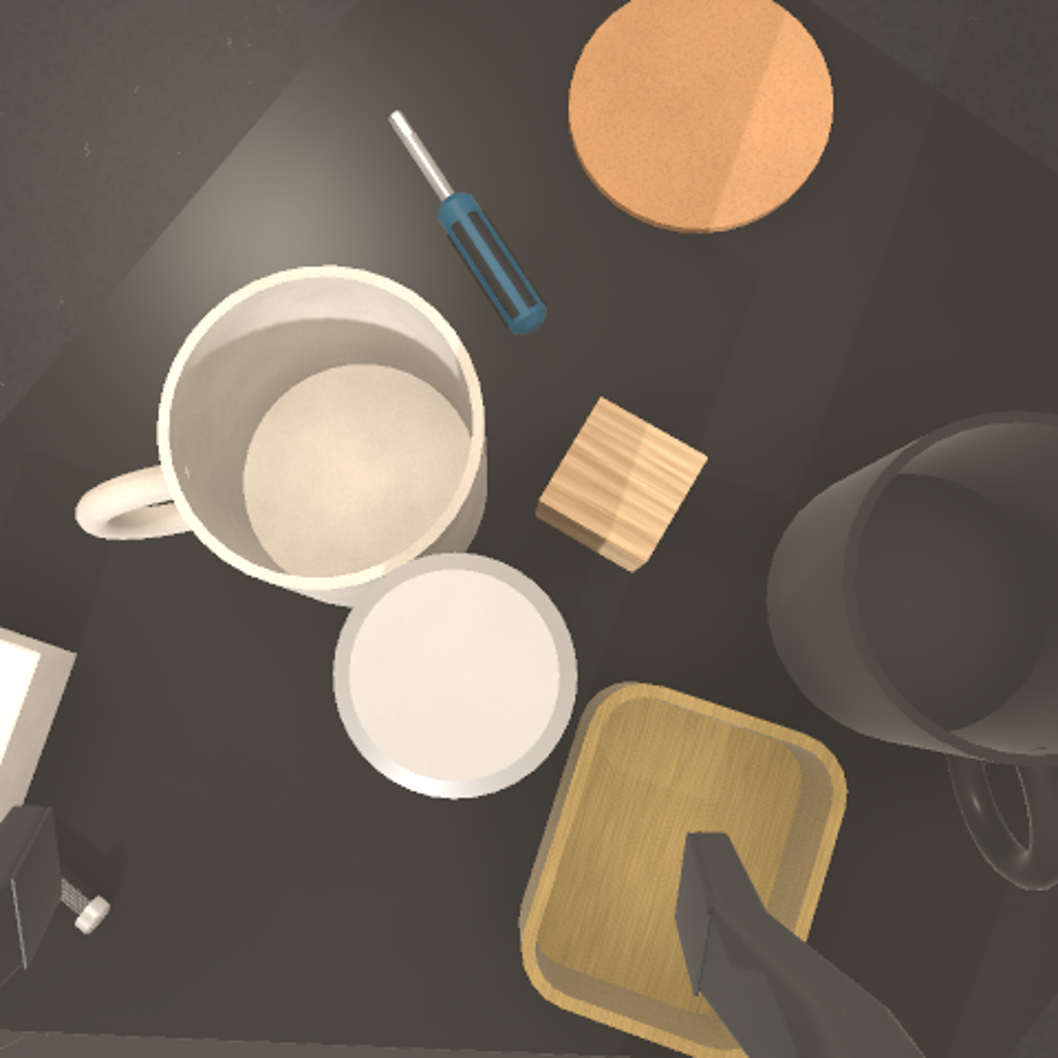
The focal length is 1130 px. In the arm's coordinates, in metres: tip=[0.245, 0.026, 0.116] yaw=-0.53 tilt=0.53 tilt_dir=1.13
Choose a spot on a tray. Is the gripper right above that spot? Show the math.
Tray: at (640, 843)
Where the gripper would land: (434, 760)
Offset right in the image ≈ 0.067 m
Offset up in the image ≈ -0.023 m
Image right, in the arm's axes = (cos(yaw), sin(yaw)) = (cos(-0.53), sin(-0.53)) = (0.863, -0.506)
Image up, in the arm's axes = (-sin(yaw), cos(yaw)) = (0.506, 0.863)
Move = offset right × image right + offset up × image up = 0.067 × (0.863, -0.506) + (-0.023) × (0.506, 0.863) = (0.046, -0.054) m
New position = tip + move = (0.245, 0.026) + (0.046, -0.054) = (0.291, -0.028) m
Distance to move = √(0.046² + (-0.054)²) = 0.071 m
Lined up (within 0.02 m)? 0.071 ≥ 0.02, so no
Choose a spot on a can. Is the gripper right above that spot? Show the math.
Can: at (455, 675)
Where the gripper would land: (434, 760)
Offset right in the image ≈ 0.012 m
Offset up in the image ≈ 0.029 m
Image right, in the arm's axes = (cos(yaw), sin(yaw)) = (cos(-0.53), sin(-0.53)) = (0.863, -0.506)
Image up, in the arm's axes = (-sin(yaw), cos(yaw)) = (0.506, 0.863)
Move = offset right × image right + offset up × image up = 0.012 × (0.863, -0.506) + 0.029 × (0.506, 0.863) = (0.025, 0.019) m
New position = tip + move = (0.245, 0.026) + (0.025, 0.019) = (0.270, 0.045) m
Distance to move = √(0.025² + 0.019²) = 0.031 m
Lined up (within 0.02 m)? 0.031 ≥ 0.02, so no
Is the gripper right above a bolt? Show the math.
Bolt: at (84, 909)
Where the gripper would land: (434, 760)
Offset right in the image ≈ -0.110 m
Offset up in the image ≈ -0.050 m
Image right, in the arm's axes = (cos(yaw), sin(yaw)) = (cos(-0.53), sin(-0.53)) = (0.863, -0.506)
Image up, in the arm's axes = (-sin(yaw), cos(yaw)) = (0.506, 0.863)
Move = offset right × image right + offset up × image up = -0.110 × (0.863, -0.506) + (-0.050) × (0.506, 0.863) = (-0.120, 0.013) m
New position = tip + move = (0.245, 0.026) + (-0.120, 0.013) = (0.125, 0.039) m
Distance to move = √((-0.120)² + 0.013²) = 0.121 m
Lined up (within 0.02 m)? 0.121 ≥ 0.02, so no
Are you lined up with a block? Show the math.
Block: at (620, 486)
Where the gripper would land: (434, 760)
Offset right in the image ≈ 0.056 m
Offset up in the image ≈ 0.086 m
Image right, in the arm's axes = (cos(yaw), sin(yaw)) = (cos(-0.53), sin(-0.53)) = (0.863, -0.506)
Image up, in the arm's axes = (-sin(yaw), cos(yaw)) = (0.506, 0.863)
Move = offset right × image right + offset up × image up = 0.056 × (0.863, -0.506) + 0.086 × (0.506, 0.863) = (0.092, 0.046) m
New position = tip + move = (0.245, 0.026) + (0.092, 0.046) = (0.337, 0.072) m
Distance to move = √(0.092² + 0.046²) = 0.103 m
Lined up (within 0.02 m)? 0.103 ≥ 0.02, so no
